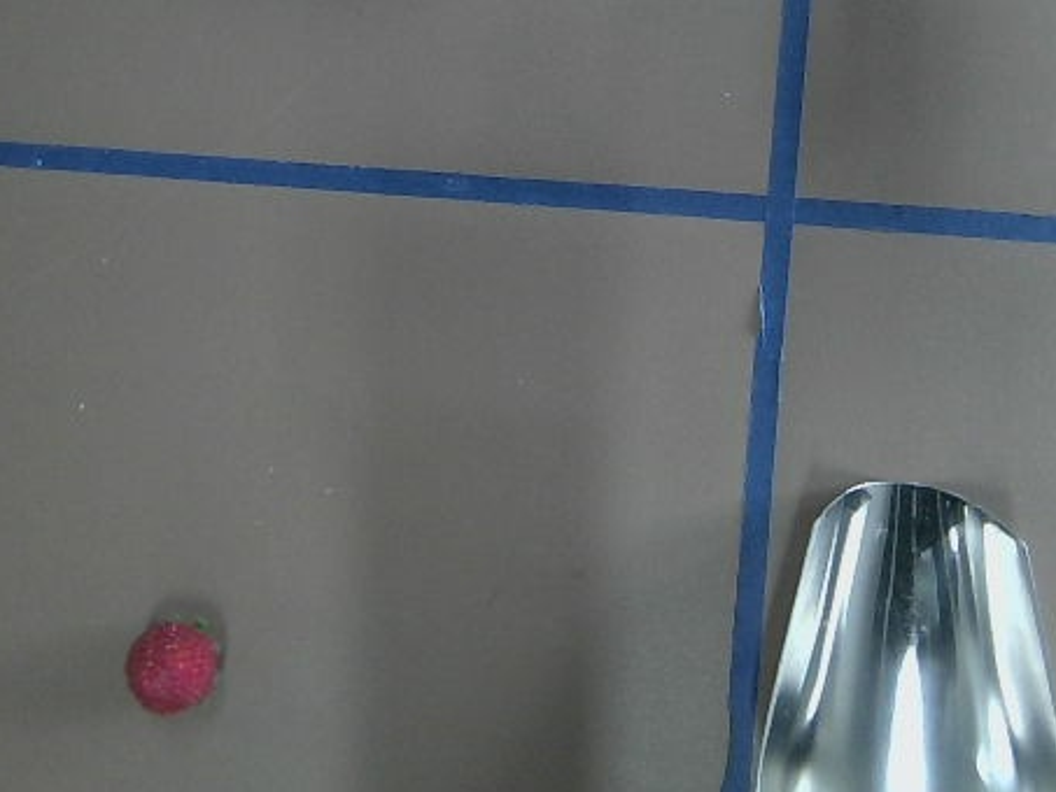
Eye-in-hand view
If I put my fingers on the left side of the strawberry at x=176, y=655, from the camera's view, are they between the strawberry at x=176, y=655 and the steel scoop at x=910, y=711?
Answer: No
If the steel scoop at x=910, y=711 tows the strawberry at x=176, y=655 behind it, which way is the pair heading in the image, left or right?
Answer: Right
